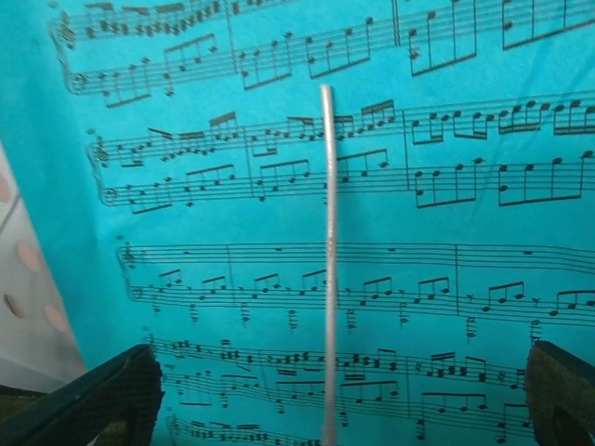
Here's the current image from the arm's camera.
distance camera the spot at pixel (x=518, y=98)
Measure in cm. Roughly 9.5 centimetres.
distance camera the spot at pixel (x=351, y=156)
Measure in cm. Roughly 12.1 centimetres.
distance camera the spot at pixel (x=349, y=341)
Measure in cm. Roughly 14.4 centimetres.
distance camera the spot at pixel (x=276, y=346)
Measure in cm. Roughly 16.0 centimetres.
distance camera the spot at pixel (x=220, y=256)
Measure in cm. Roughly 15.9 centimetres.
